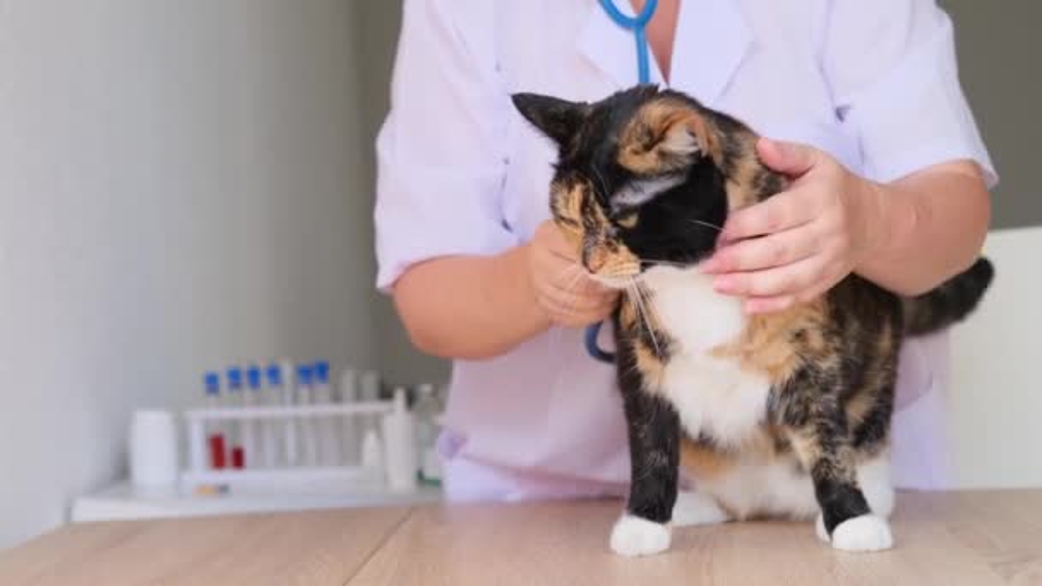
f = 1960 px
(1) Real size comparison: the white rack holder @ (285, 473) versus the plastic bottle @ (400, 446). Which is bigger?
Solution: The white rack holder
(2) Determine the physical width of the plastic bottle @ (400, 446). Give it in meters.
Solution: 0.04 meters
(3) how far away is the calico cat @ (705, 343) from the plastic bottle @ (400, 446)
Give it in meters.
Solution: 1.01 meters
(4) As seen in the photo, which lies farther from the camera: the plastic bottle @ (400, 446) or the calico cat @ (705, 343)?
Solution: The plastic bottle
